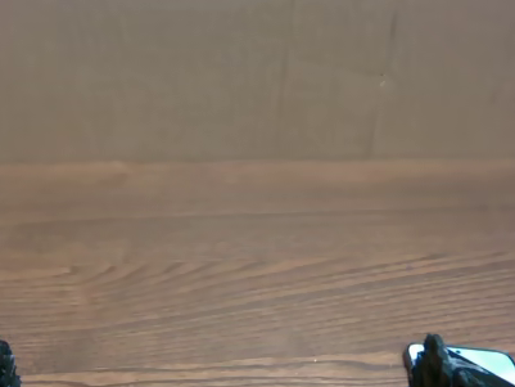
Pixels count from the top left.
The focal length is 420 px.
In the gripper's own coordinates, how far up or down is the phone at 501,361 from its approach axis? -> down: 14.9 cm
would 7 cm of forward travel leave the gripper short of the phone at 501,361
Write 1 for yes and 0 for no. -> 1
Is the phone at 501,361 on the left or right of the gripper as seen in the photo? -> right
